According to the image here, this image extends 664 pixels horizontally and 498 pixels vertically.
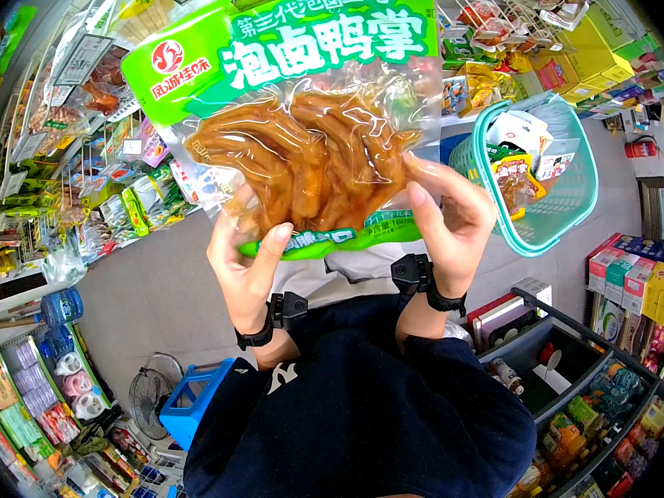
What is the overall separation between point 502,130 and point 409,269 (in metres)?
0.399

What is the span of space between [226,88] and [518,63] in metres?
1.061

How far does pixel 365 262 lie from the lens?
0.502 metres

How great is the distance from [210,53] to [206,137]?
0.180 feet

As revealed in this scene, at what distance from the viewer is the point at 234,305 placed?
0.741 ft

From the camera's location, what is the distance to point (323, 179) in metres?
0.168

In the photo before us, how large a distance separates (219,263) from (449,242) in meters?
0.178

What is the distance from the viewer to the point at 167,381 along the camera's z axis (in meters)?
1.221

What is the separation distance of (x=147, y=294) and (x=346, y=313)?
4.491ft

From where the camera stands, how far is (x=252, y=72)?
0.369 feet

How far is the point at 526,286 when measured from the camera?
1.028 meters

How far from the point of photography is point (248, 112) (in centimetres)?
12.8

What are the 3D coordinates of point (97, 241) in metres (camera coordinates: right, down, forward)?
(-1.165, -0.032, 0.869)

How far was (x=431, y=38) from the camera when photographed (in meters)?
0.088

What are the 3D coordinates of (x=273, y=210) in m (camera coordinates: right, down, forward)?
(-0.043, -0.028, 0.185)

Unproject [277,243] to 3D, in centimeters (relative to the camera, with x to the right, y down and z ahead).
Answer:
(-4.1, -0.5, 19.1)

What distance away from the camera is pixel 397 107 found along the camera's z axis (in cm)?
13.2
